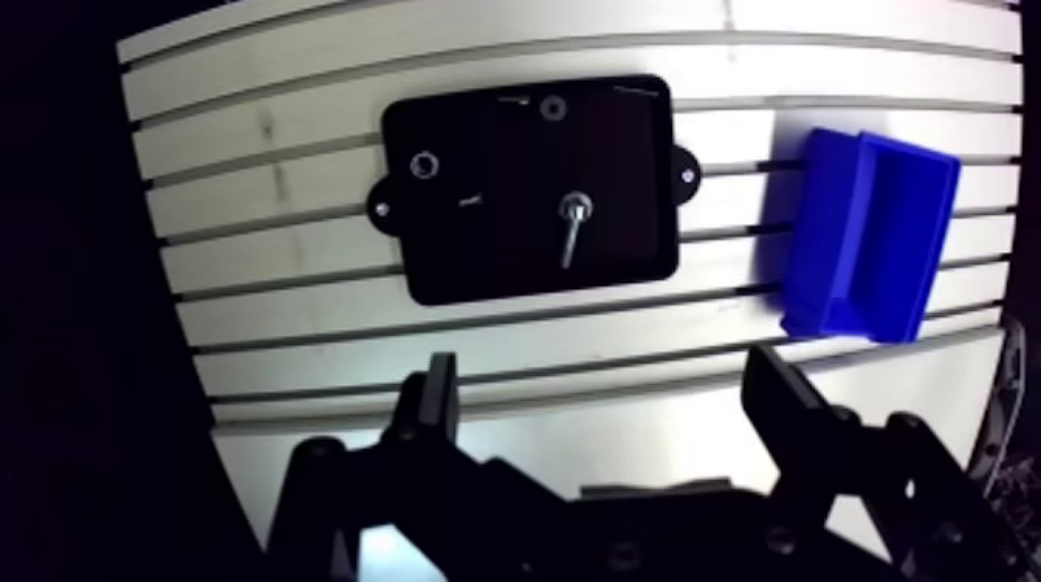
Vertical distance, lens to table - 423 mm
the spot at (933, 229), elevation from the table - 67 mm
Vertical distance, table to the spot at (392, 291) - 0 mm
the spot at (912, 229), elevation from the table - 43 mm
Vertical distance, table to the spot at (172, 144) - 0 mm
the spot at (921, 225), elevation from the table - 52 mm
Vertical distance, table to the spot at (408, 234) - 15 mm
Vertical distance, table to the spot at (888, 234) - 15 mm
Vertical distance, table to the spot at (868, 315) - 22 mm
